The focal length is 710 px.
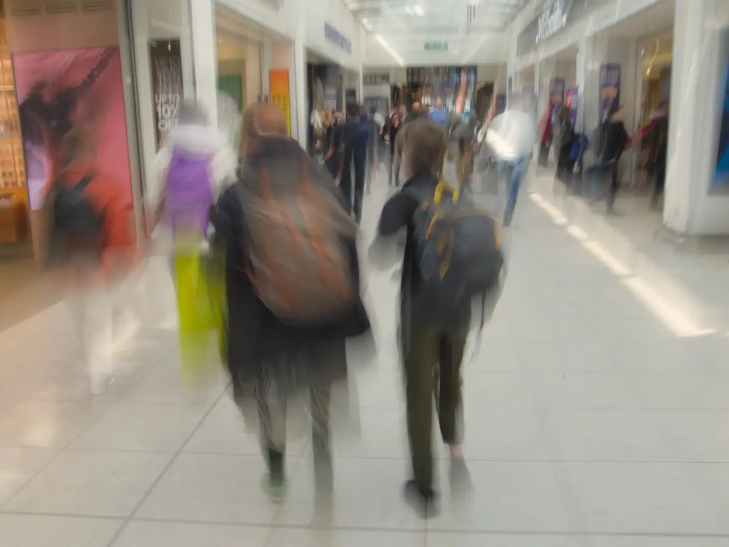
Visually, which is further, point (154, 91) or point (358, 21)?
point (358, 21)

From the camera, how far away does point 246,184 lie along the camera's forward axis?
2.34 metres

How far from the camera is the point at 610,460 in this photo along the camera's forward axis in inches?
125

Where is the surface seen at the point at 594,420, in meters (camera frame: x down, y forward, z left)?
(0.73, 3.58, -1.15)

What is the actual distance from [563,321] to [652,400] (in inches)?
57.8

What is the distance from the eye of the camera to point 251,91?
13.0m

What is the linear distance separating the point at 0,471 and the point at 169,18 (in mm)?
5745

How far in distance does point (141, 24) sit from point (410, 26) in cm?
1872

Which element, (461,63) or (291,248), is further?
(461,63)

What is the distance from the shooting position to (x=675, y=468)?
310cm

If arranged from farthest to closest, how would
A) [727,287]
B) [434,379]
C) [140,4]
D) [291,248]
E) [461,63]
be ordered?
[461,63] > [140,4] > [727,287] > [434,379] > [291,248]

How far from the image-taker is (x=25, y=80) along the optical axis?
23.6ft

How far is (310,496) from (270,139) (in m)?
1.50

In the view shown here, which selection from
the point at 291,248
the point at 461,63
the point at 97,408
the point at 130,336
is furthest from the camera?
the point at 461,63

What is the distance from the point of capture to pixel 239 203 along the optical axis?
2.33 meters

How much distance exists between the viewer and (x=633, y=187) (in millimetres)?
12378

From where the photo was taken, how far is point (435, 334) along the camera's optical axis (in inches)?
102

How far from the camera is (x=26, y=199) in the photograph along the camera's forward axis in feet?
25.9

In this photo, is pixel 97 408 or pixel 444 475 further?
pixel 97 408

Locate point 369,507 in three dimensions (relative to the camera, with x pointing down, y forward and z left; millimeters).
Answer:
(936, 2862, -20)

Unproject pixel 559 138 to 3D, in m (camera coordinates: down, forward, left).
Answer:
(-2.32, 12.40, -3.36)

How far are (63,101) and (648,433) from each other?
6.42 m

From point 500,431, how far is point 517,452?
9.1 inches
